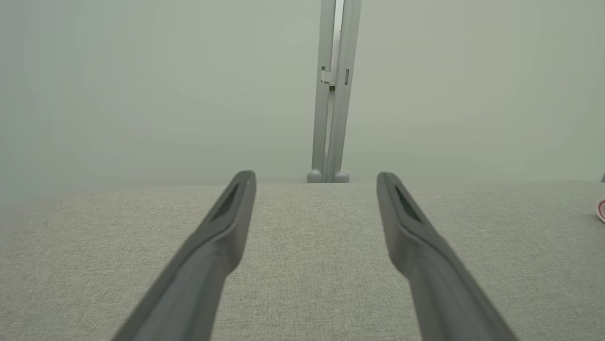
Need depth of the spot at (x=6, y=62) from the camera.
a. 593 mm
b. 995 mm
a
What is the depth value of the spot at (x=11, y=126)?
a. 146 mm
b. 649 mm
c. 240 mm
d. 394 mm
b
How far away does the spot at (x=501, y=191) sit from the point where this was shot?
a. 479 mm
b. 269 mm
a
If you measured from the camera, how much farther would the spot at (x=412, y=141) be than the spot at (x=158, y=205)?
a. 219 mm
b. 65 mm
c. 400 mm
d. 120 mm
c
Which is the more faraway one, the spot at (x=4, y=86) or the spot at (x=355, y=252)?
a. the spot at (x=355, y=252)
b. the spot at (x=4, y=86)
b
